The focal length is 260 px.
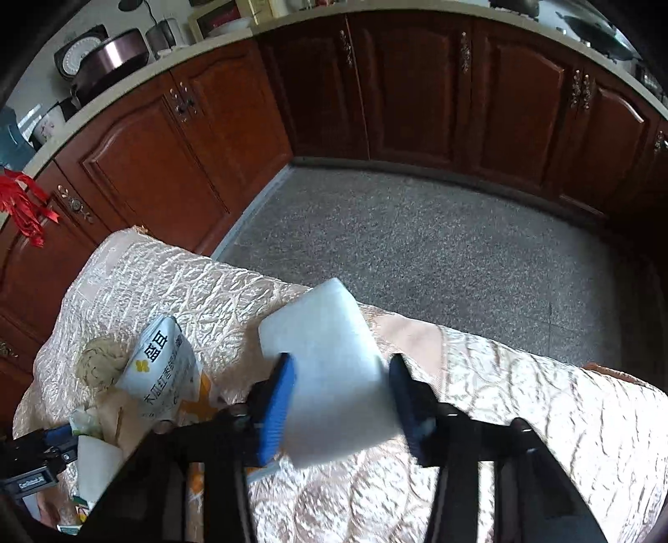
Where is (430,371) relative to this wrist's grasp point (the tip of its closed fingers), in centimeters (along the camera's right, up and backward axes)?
(5.2, -0.5, -0.5)

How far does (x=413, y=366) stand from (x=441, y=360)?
0.017 meters

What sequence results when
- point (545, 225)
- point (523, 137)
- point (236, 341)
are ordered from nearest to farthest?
1. point (236, 341)
2. point (523, 137)
3. point (545, 225)

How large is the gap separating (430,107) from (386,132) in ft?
0.731

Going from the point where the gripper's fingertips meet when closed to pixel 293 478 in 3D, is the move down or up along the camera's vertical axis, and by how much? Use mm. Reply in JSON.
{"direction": "down", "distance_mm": 64}

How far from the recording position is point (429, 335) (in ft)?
0.497

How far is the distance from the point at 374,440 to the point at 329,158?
48.28 inches

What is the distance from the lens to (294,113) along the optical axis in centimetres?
91.9

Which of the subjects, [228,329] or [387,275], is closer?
[228,329]

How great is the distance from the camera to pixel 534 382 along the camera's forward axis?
0.115m

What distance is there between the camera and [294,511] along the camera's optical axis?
0.345 feet

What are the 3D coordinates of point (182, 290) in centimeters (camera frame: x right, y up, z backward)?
(-13.2, 0.6, -19.5)

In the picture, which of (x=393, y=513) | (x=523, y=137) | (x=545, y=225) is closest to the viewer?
(x=393, y=513)

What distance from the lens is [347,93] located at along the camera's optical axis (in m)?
0.767

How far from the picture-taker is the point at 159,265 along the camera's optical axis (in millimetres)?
220

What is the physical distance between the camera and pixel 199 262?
22.4 centimetres

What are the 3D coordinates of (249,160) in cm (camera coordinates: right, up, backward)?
(-35.0, 55.6, -91.1)

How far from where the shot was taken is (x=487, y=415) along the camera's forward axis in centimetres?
11.4

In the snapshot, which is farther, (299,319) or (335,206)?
(335,206)

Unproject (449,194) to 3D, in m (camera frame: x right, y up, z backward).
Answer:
(0.474, 0.427, -0.950)

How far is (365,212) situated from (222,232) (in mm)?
564

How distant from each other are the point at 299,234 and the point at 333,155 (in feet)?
1.481

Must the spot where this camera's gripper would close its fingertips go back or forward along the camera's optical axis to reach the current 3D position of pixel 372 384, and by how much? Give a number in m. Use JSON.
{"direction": "back", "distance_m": 0.024}

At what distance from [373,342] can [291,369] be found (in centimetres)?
3.9

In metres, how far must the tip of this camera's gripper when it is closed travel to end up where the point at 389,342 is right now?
0.037

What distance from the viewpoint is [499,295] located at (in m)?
0.703

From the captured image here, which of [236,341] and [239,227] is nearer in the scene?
[236,341]
